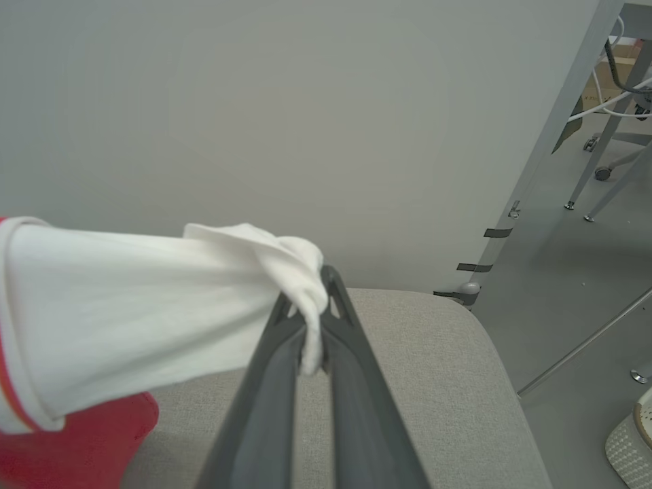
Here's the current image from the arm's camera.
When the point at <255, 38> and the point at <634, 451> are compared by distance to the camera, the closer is the point at <255, 38>.
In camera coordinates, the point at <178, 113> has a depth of fifty-two centimetres.
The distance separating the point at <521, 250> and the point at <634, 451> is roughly eighty centimetres.
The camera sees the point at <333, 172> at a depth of fifty-eight centimetres.
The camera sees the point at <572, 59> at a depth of forty-four centimetres.
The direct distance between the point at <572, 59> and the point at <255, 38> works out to forty-two centimetres.
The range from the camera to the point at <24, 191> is sixty-five centimetres.
